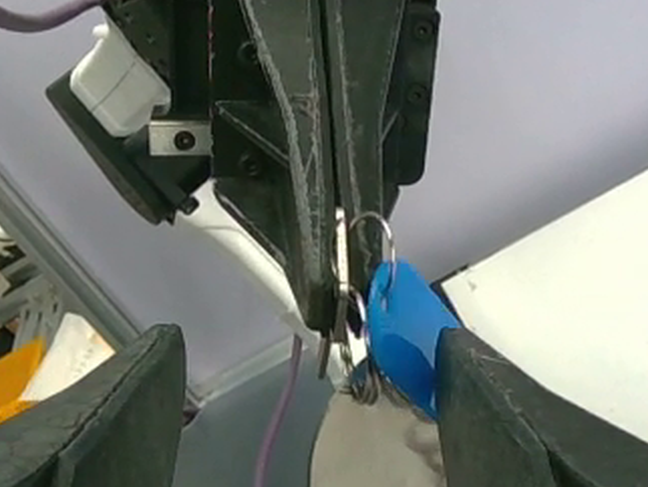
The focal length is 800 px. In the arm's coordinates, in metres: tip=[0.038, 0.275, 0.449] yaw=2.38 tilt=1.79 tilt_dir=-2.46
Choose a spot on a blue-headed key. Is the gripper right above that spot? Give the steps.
Blue-headed key: pixel (411, 316)
Spot straight below the gripper: (308, 344)
Error right in the image ≈ 0.020 m
Error up in the image ≈ -0.005 m, after correcting for the viewing angle (in raw pixels, the point is above the landing spot)
Image right, in the arm's axes = (cos(yaw), sin(yaw)) = (cos(2.38), sin(2.38)) = (-0.724, 0.690)
Image up, in the arm's axes = (-sin(yaw), cos(yaw)) = (-0.690, -0.724)
Move = error right × image right + error up × image up = 0.020 × (-0.724, 0.690) + (-0.005) × (-0.690, -0.724) = (-0.011, 0.017) m
Goal = tip + move = (0.038, 0.275) + (-0.011, 0.017) = (0.027, 0.292) m
Distance to move = √((-0.011)² + 0.017²) = 0.02025 m
Lined up (within 0.02 m)? 0.02025 ≥ 0.02, so no
